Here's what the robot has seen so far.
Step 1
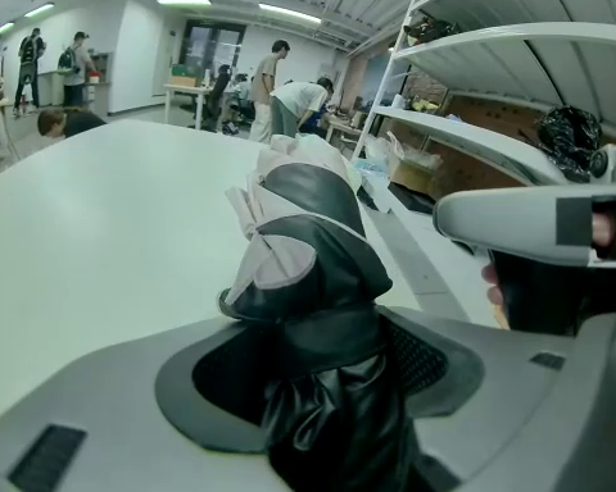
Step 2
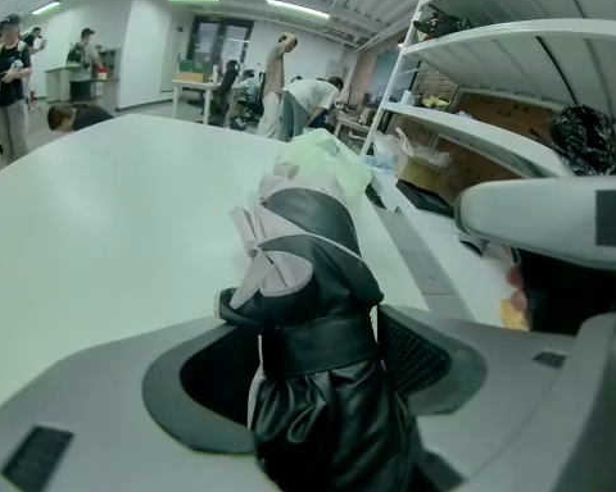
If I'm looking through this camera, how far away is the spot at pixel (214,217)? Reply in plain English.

It's about 18.2 centimeters away.

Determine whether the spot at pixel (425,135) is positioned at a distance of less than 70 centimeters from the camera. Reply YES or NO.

NO.

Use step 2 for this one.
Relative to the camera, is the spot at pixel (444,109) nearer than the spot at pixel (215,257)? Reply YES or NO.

NO.

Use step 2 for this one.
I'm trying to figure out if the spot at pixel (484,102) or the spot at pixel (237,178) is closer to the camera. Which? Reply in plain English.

It's the spot at pixel (237,178).

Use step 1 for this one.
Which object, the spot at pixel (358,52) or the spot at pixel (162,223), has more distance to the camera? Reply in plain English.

The spot at pixel (358,52) is deeper.

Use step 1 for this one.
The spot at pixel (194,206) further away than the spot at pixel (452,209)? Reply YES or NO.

YES.

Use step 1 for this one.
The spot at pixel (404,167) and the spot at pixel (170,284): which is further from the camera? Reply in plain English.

The spot at pixel (404,167).

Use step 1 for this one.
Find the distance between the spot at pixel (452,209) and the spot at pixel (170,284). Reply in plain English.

Close to 18.2 centimeters.

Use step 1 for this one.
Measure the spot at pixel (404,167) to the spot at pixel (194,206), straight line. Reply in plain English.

That's roughly 111.5 centimeters.

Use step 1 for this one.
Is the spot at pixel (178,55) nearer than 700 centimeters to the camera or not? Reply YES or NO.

YES.

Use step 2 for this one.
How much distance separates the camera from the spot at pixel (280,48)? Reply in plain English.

The depth is 157.5 centimeters.

